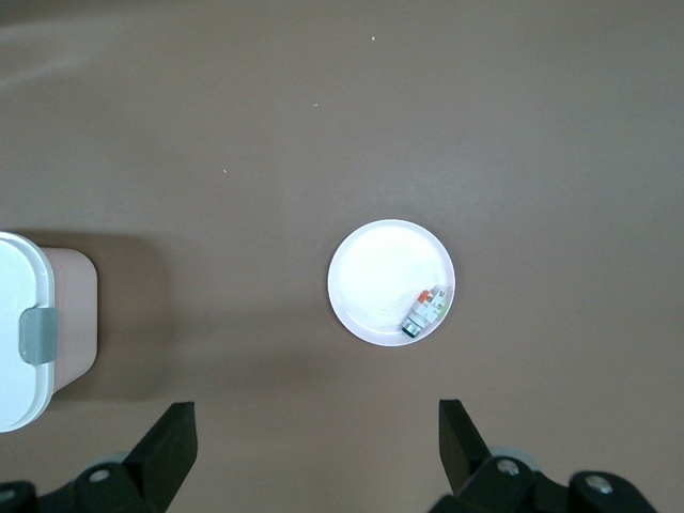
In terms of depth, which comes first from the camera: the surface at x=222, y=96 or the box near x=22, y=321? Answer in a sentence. The box near x=22, y=321 is in front.
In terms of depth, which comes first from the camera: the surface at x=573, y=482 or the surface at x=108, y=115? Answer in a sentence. The surface at x=573, y=482 is in front.
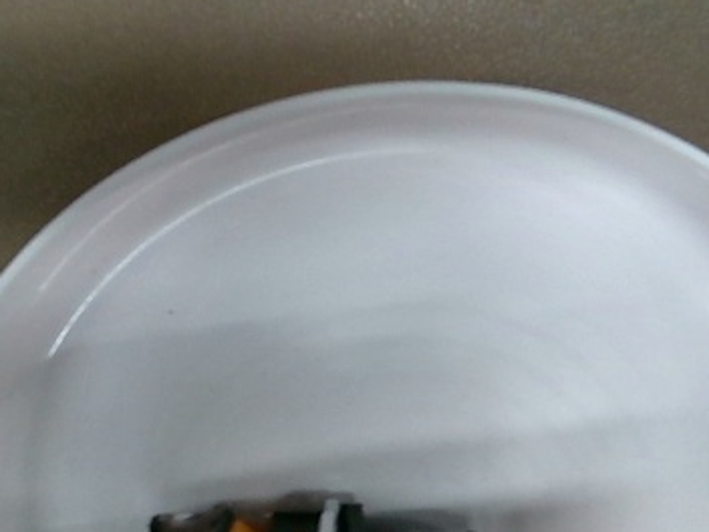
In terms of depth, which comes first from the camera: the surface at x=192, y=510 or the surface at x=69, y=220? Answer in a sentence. The surface at x=69, y=220 is in front.
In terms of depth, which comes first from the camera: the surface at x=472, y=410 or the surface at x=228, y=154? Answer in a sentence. The surface at x=228, y=154 is in front.
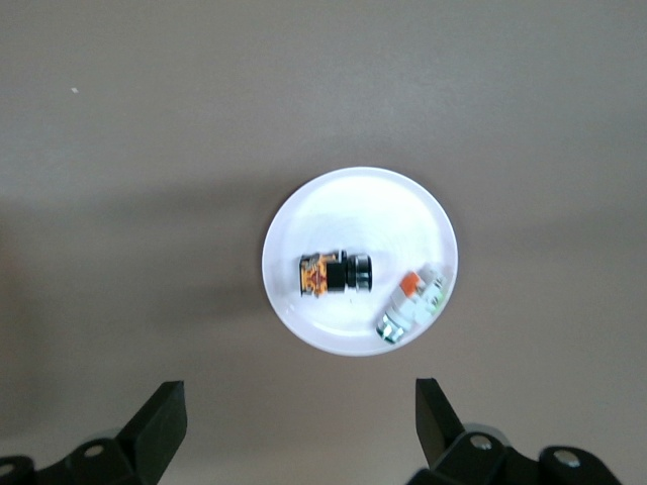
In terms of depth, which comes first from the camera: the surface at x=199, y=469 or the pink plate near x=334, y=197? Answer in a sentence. The pink plate near x=334, y=197 is in front.
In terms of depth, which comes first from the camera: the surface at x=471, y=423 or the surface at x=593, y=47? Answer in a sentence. The surface at x=593, y=47 is in front.
